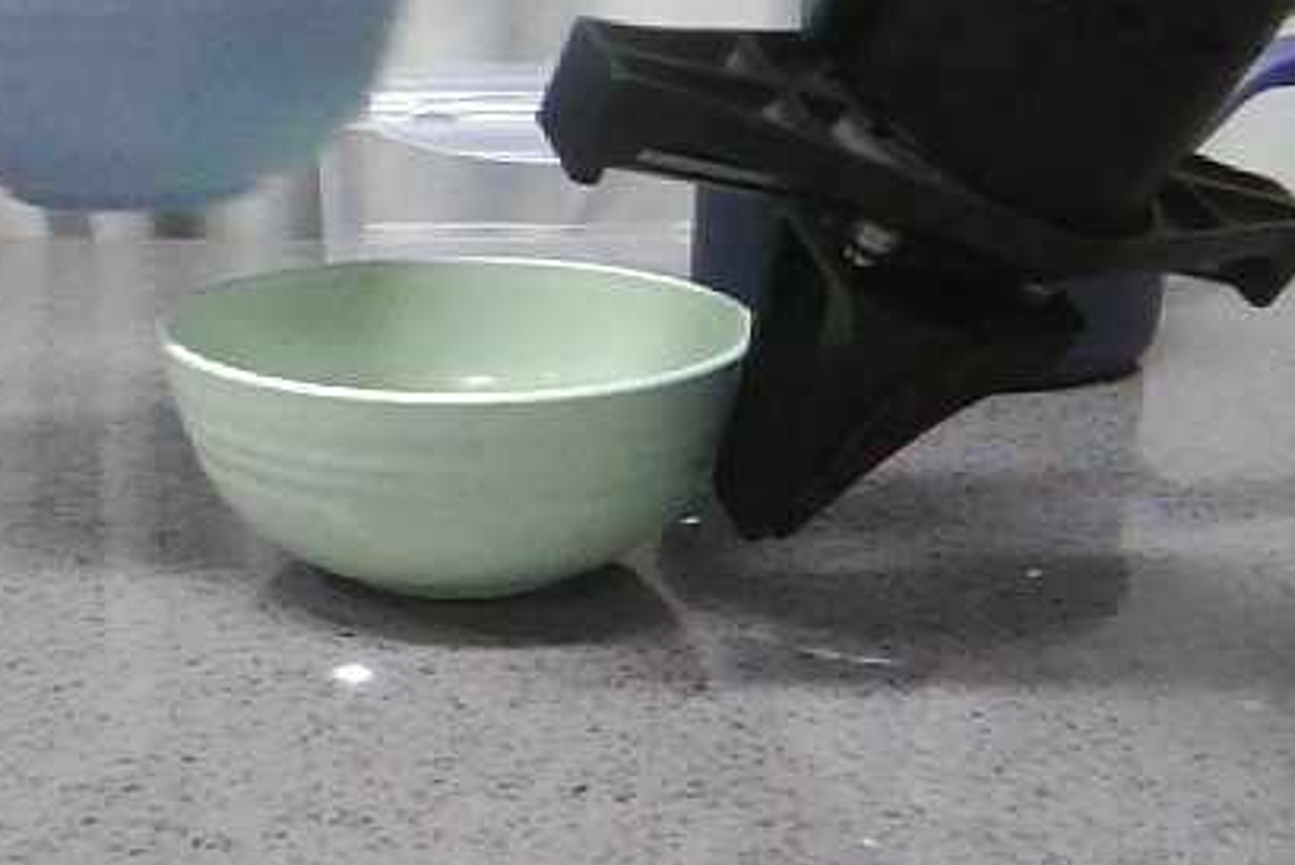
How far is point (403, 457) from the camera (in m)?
0.30
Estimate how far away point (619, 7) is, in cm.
74.5
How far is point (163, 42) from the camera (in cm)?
29.8
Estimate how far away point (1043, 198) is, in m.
0.25
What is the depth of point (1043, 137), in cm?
24.5
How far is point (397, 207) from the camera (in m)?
0.75
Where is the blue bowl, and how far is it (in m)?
(77, 61), 0.294 m
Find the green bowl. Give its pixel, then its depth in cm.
(435, 426), 29.1 cm
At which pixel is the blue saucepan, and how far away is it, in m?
(736, 248), 0.517 m
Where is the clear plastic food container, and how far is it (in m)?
(435, 172), 0.750 m
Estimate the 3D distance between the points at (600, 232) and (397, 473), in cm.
51.9
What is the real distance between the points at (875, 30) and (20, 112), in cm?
15.9
